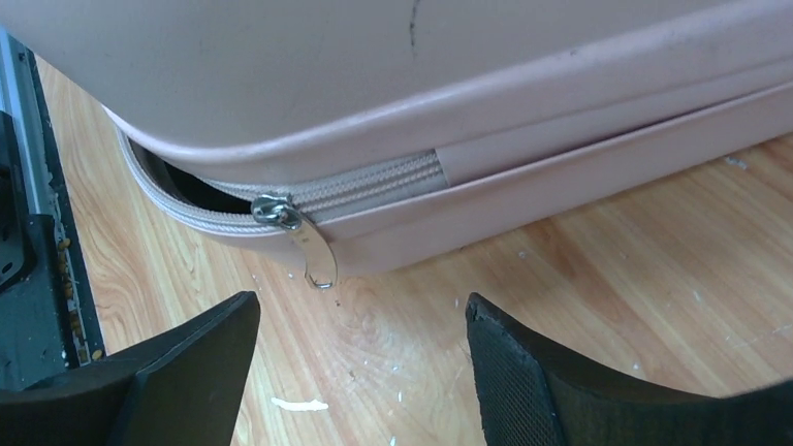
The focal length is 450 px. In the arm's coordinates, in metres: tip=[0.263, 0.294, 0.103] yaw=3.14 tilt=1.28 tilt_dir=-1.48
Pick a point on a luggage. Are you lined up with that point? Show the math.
Luggage: at (355, 133)
Spot straight below the gripper: (416, 346)
Offset right in the image ≈ 0.017 m (measured in the arm's xy plane; from this camera angle, the point appears left of the landing spot)
Offset up in the image ≈ 0.029 m
Image right, in the arm's axes = (cos(yaw), sin(yaw)) = (cos(3.14), sin(3.14)) = (-1.000, 0.002)
Image up, in the arm's axes = (-sin(yaw), cos(yaw)) = (-0.002, -1.000)
Move = offset right · image right + offset up · image up = 0.017 · (-1.000, 0.002) + 0.029 · (-0.002, -1.000) = (-0.017, -0.029) m
New position = tip + move = (0.263, 0.294) + (-0.017, -0.029) = (0.246, 0.265) m
Length of the move = √((-0.017)² + (-0.029)²) = 0.034 m
Lined up (within 0.02 m)? 0.034 ≥ 0.02, so no
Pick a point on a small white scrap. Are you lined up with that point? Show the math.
Small white scrap: at (295, 407)
Spot straight below the gripper: (416, 346)
Offset right in the image ≈ -0.068 m
Offset up in the image ≈ -0.028 m
Image right, in the arm's axes = (cos(yaw), sin(yaw)) = (cos(3.14), sin(3.14)) = (-1.000, 0.002)
Image up, in the arm's axes = (-sin(yaw), cos(yaw)) = (-0.002, -1.000)
Move = offset right · image right + offset up · image up = -0.068 · (-1.000, 0.002) + (-0.028) · (-0.002, -1.000) = (0.068, 0.028) m
New position = tip + move = (0.263, 0.294) + (0.068, 0.028) = (0.331, 0.322) m
Length of the move = √(0.068² + 0.028²) = 0.074 m
Lined up (within 0.02 m)? 0.074 ≥ 0.02, so no
